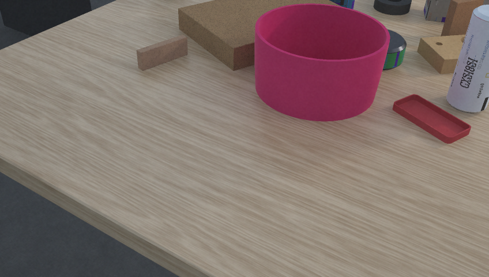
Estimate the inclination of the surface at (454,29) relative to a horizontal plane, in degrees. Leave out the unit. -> 90
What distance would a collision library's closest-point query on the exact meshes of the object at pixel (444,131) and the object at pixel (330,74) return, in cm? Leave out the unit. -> 2.7
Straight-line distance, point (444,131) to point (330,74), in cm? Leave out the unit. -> 16.9
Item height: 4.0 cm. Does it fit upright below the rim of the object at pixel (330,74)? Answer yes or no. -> Yes
